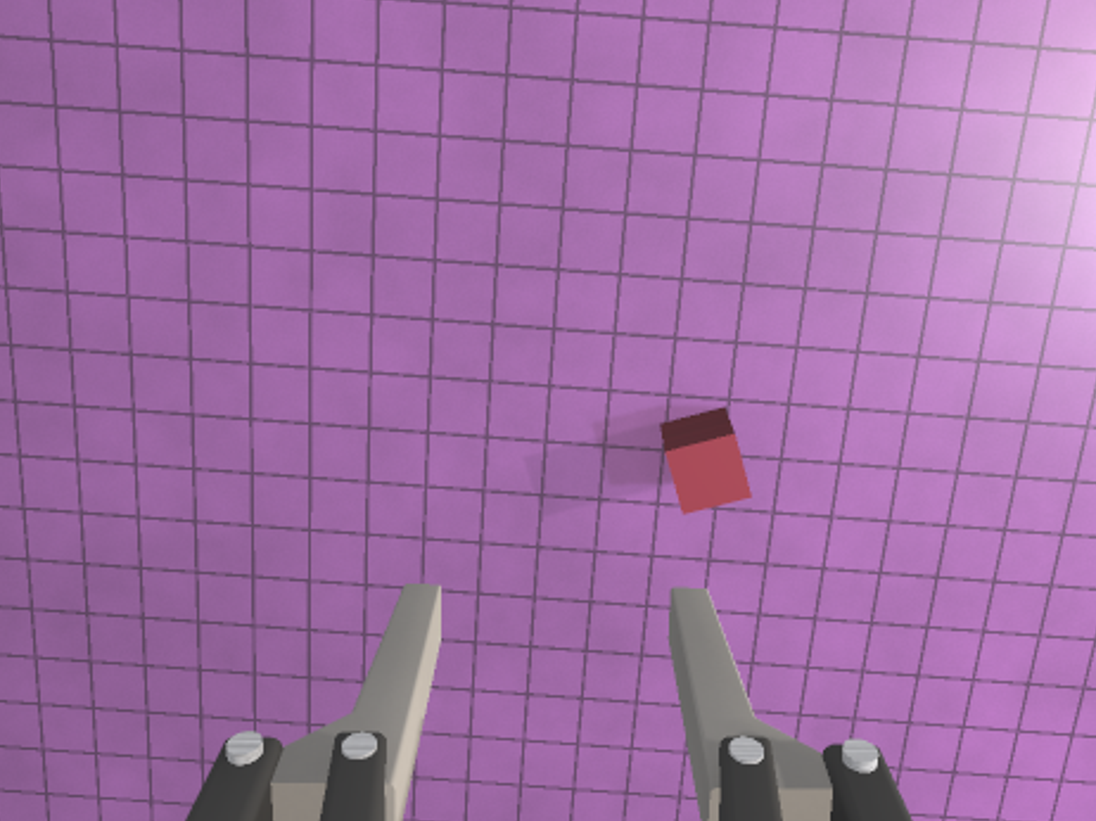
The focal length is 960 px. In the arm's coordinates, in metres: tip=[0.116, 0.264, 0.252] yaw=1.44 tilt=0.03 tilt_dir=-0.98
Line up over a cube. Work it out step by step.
Cube: at (705, 461)
Going straight down, the gripper lands at: (570, 331)
Gap right in the picture ≈ 0.046 m
Gap up in the picture ≈ -0.036 m
Picture right, in the arm's axes = (cos(yaw), sin(yaw)) = (cos(1.44), sin(1.44)) = (0.130, 0.991)
Picture up, in the arm's axes = (-sin(yaw), cos(yaw)) = (-0.991, 0.130)
Move = gap right · picture right + gap up · picture up = 0.046 · (0.130, 0.991) + (-0.036) · (-0.991, 0.130) = (0.042, 0.041) m
New position = tip + move = (0.116, 0.264) + (0.042, 0.041) = (0.158, 0.305) m
Distance to move = √(0.042² + 0.041²) = 0.059 m
Lined up already (within 0.02 m)? 0.059 ≥ 0.02, so no
